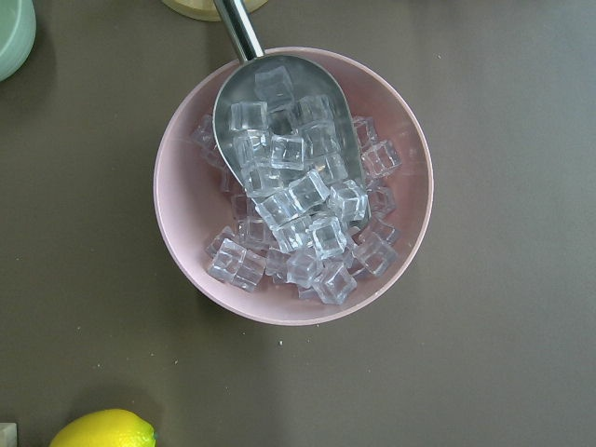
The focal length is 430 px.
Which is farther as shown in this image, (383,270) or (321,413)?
(321,413)

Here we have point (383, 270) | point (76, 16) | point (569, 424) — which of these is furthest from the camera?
point (76, 16)

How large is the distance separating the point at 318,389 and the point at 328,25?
0.344m

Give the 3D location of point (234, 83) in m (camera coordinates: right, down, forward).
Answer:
(-0.046, -0.099, 0.306)

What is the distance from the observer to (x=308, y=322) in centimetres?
30.2

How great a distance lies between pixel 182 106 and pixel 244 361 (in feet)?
0.761

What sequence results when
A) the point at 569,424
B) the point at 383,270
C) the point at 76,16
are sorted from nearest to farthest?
the point at 383,270
the point at 569,424
the point at 76,16

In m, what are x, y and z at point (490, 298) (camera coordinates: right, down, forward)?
(0.175, 0.070, 0.394)

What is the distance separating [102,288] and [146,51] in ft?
0.759

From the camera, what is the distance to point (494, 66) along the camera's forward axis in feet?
1.335

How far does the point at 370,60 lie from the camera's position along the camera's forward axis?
411 mm

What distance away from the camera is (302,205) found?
1.031ft

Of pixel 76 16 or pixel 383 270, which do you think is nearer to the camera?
pixel 383 270

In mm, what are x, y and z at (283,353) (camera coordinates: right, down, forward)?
(-14, 121, 397)

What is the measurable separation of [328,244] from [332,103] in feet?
0.334

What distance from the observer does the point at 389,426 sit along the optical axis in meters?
0.390

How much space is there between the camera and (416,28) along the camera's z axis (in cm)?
41.2

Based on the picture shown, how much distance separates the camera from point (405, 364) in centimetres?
39.3

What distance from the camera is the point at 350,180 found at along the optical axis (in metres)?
0.319

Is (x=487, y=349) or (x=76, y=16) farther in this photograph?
(x=76, y=16)

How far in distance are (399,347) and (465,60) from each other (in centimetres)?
27.6

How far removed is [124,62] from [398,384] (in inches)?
15.74

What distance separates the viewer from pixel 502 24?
0.409 m
